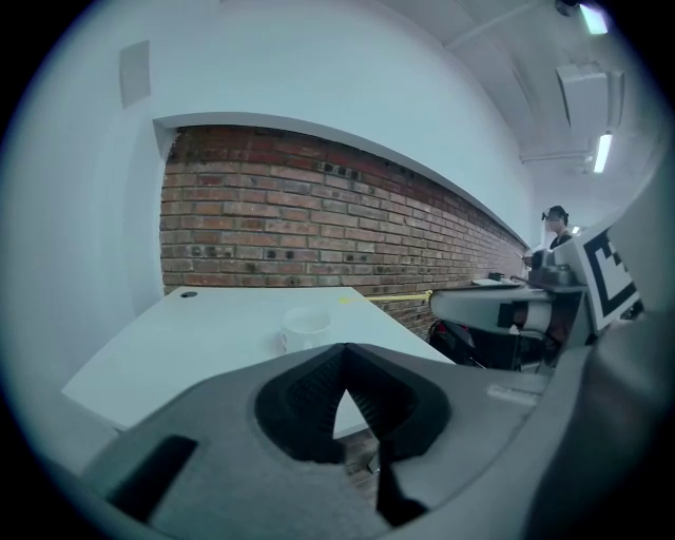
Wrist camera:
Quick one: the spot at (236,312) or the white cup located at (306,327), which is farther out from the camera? the spot at (236,312)
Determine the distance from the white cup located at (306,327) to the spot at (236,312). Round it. approximately 25 cm
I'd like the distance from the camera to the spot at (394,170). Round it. approximately 78 cm
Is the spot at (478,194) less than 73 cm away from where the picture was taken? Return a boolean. false
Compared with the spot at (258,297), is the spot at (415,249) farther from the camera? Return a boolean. true
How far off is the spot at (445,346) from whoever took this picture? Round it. approximately 76 cm
